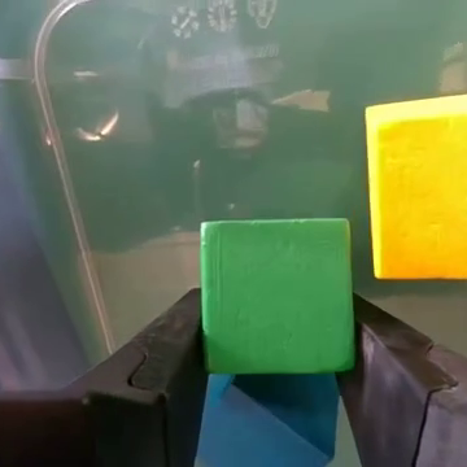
From the yellow cube near (465, 182), the jaws are off to the left as seen in the photo.
The way the blue block near (263, 422) must go, vertically in the frame, to land at the green cube near (275, 311) is up.
Vertical direction in the photo, the blue block near (263, 422) to the yellow cube near (465, 182): up.
If the yellow cube near (465, 182) were picked up and set down at the green cube near (275, 311), it would have traveled across the image to the left.
direction to move the blue block near (263, 422) to reach the yellow cube near (465, 182), left or right: right
